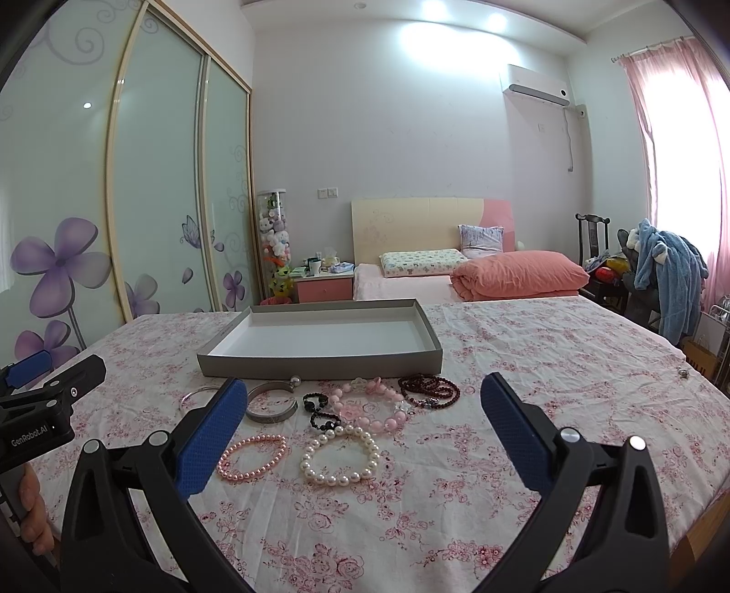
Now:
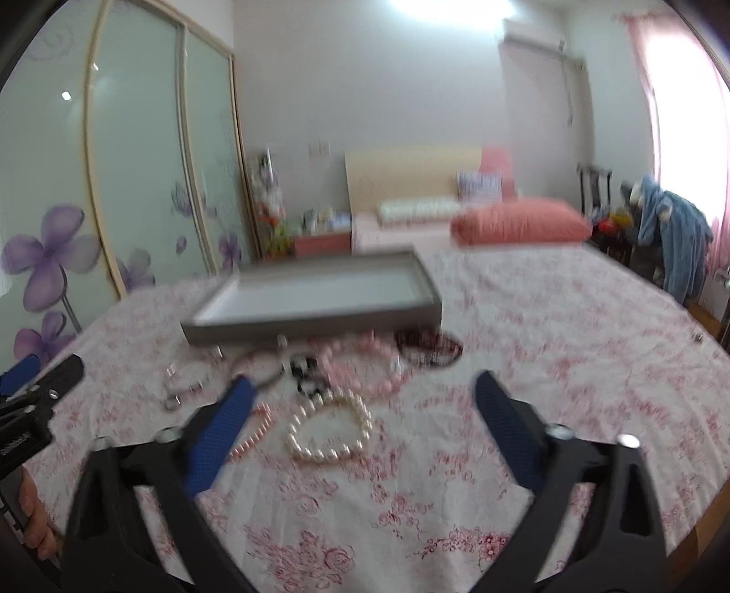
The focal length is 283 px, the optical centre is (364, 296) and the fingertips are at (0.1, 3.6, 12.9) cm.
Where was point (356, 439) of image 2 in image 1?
[365, 467]
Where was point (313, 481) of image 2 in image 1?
[326, 501]
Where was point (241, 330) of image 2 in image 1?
[255, 366]
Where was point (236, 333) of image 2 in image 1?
[250, 368]
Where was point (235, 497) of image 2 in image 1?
[251, 514]
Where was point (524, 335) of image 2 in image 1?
[516, 381]
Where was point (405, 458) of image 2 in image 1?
[408, 484]
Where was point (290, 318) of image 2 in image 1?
[301, 357]
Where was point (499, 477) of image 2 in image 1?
[492, 500]
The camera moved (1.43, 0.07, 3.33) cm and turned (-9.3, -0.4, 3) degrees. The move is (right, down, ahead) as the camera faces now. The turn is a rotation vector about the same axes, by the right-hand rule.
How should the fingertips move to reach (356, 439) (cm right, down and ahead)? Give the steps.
Match in image 1: (365, 467)
Lens distortion: too large to triangulate
Estimated depth: about 19.0 cm
Right of the camera: about -0.6 cm
Down from the camera: about 10.6 cm
From the fingertips = (right, down, depth) - fingertips = (-0.6, 10.6, 19.0) - (0.1, 3.6, 12.9) = (-0.7, 7.0, 6.1) cm
Between the fingers? no
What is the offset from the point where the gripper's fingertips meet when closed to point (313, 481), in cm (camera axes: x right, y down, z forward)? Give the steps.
Match in image 1: (326, 501)
Lens distortion: too large to triangulate
Estimated depth: about 15.8 cm
Right of the camera: about -3.5 cm
Down from the camera: about 12.5 cm
From the fingertips = (right, down, depth) - fingertips = (-3.5, 12.5, 15.8) - (0.1, 3.6, 12.9) = (-3.6, 8.9, 2.9) cm
Between the fingers? no
